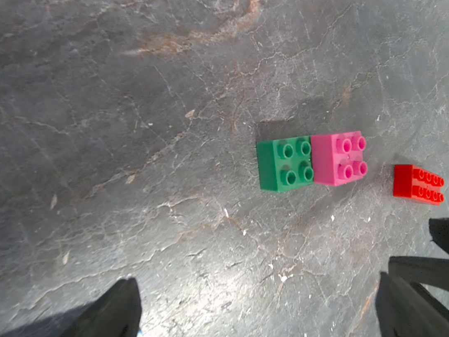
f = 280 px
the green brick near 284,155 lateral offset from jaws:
0.8 inches right.
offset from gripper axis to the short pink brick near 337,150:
2.1 inches right / 0.1 inches up.
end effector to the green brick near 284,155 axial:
3.8 inches.
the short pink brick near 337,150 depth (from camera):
7.1 inches.
